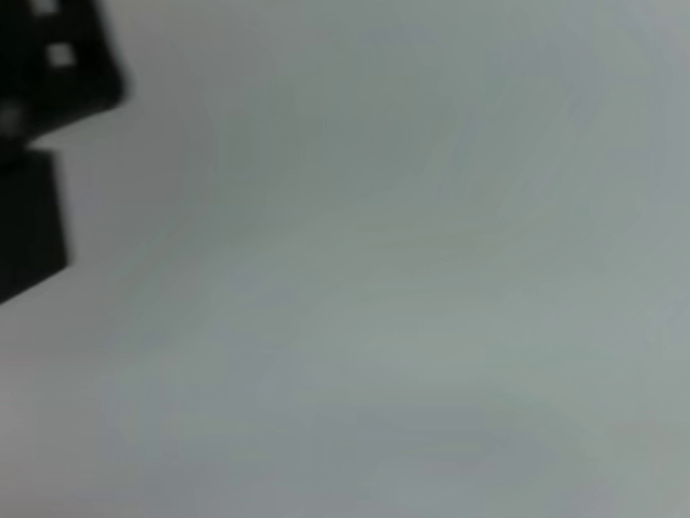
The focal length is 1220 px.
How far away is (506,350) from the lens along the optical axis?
0.251m

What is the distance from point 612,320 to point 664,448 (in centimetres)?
2.8

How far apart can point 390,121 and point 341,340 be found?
1.96 inches

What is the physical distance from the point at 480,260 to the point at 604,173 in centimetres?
3.2

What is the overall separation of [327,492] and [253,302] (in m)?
0.044

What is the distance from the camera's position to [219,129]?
272mm

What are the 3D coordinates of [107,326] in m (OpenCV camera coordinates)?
(-0.051, 0.015, 0.263)

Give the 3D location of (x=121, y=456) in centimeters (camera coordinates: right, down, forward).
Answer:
(-4.7, 4.1, 25.5)

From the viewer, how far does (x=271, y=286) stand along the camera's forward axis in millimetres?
261

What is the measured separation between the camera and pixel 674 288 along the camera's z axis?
251mm

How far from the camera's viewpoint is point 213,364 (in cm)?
25.8

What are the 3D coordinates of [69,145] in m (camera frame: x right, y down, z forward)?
(-0.062, -0.025, 0.275)

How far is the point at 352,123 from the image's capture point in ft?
0.882

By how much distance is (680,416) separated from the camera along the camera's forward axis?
244 millimetres

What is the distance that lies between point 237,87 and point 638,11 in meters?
0.089

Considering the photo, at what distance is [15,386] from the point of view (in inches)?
10.30

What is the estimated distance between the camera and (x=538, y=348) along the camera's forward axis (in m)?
0.251
